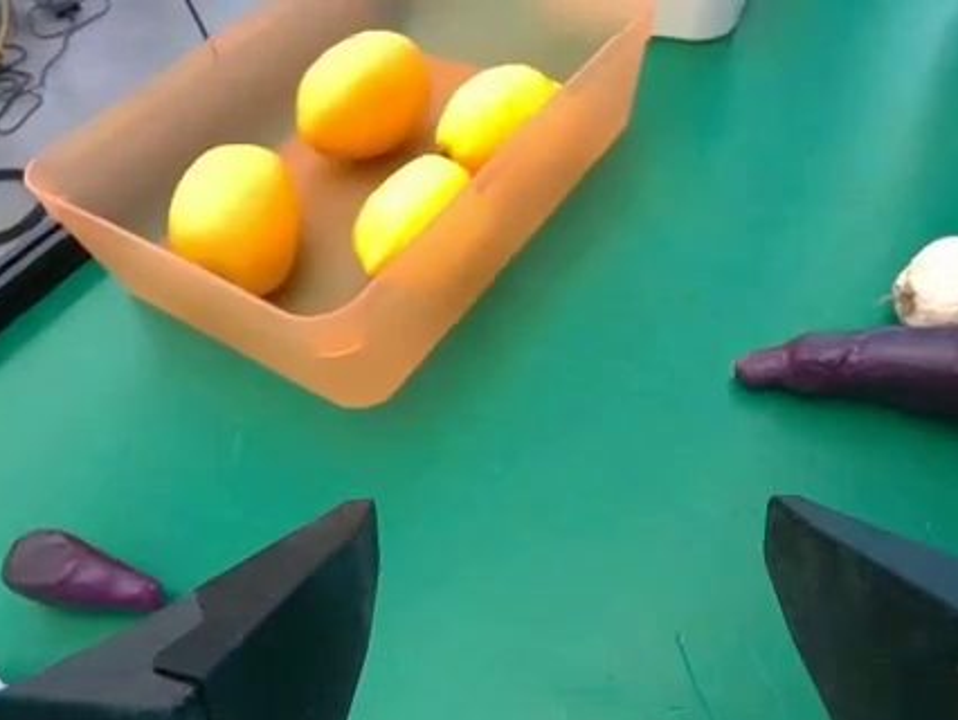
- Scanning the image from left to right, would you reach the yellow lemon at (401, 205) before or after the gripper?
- before
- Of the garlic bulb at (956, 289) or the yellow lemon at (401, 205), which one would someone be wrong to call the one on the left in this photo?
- the garlic bulb
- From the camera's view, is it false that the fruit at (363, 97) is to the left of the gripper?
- no
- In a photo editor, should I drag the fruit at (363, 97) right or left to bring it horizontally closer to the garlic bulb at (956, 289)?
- right
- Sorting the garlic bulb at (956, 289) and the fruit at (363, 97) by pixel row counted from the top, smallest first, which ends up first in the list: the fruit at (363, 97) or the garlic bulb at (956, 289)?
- the fruit
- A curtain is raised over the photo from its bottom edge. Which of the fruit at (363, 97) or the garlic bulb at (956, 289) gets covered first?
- the garlic bulb
